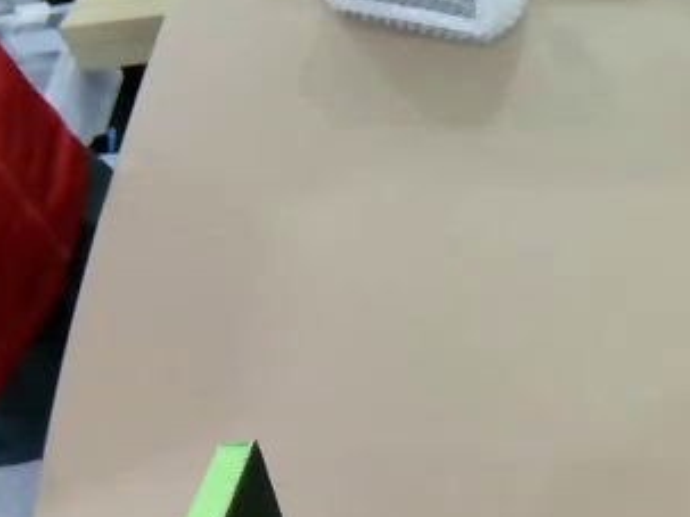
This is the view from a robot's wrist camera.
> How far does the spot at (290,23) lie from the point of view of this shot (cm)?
Depth: 63.5 centimetres.
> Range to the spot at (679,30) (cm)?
Its depth is about 56.3 centimetres.
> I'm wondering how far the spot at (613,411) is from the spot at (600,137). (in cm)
About 19.0 centimetres.
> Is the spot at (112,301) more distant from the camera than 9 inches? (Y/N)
Y.
